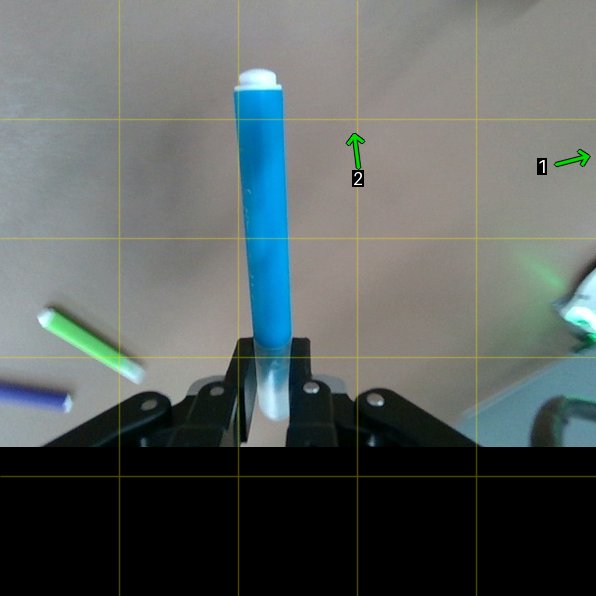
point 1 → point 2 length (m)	0.257
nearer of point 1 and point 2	point 2
